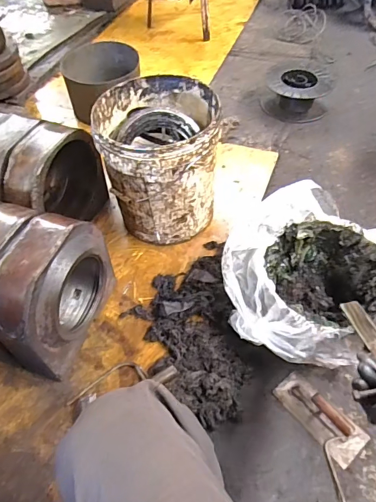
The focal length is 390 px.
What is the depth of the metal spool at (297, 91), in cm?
153.1
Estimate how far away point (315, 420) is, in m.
0.783
